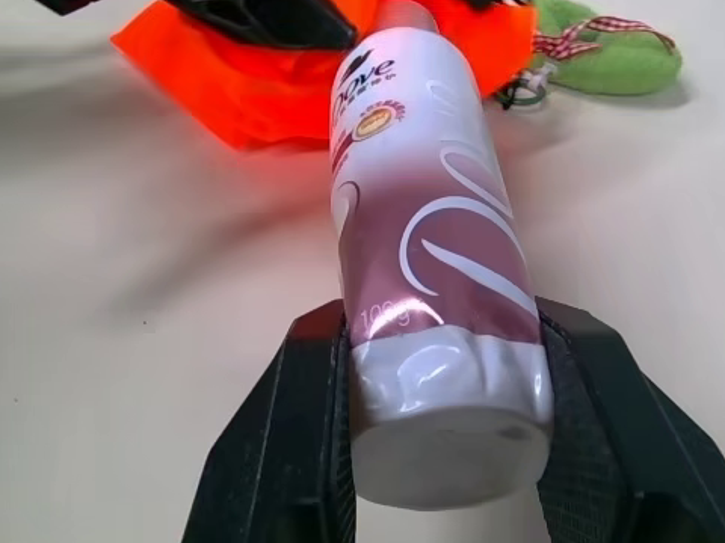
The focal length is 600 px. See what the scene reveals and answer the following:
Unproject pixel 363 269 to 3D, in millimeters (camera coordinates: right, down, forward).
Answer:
(0, 0, 89)

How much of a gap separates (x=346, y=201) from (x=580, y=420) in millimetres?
58

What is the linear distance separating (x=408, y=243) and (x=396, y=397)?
25 mm

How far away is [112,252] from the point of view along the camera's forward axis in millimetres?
200

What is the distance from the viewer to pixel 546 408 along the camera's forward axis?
73mm

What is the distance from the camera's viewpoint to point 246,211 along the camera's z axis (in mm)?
212

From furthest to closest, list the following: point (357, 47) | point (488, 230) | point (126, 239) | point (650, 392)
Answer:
1. point (126, 239)
2. point (357, 47)
3. point (488, 230)
4. point (650, 392)

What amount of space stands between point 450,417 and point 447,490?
0.060 feet

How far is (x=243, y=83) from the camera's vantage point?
0.661ft

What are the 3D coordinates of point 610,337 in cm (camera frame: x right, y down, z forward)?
(3.2, 0.8, 7.5)

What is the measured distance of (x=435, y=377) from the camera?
0.07 metres

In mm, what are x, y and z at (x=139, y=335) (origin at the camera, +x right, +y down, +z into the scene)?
(-66, 19, 177)

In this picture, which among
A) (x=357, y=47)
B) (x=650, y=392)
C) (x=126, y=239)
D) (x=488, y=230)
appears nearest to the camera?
(x=650, y=392)

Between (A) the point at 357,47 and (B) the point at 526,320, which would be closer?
(B) the point at 526,320

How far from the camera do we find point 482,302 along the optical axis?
0.256ft

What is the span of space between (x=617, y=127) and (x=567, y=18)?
54 millimetres

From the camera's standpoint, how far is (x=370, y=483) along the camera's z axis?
0.266ft

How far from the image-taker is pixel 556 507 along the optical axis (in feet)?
0.24

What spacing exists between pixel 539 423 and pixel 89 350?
0.14 m

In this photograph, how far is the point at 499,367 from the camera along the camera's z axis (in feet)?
0.24

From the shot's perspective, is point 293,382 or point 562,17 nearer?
point 293,382

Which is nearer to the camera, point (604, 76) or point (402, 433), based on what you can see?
point (402, 433)

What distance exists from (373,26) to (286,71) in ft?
0.16
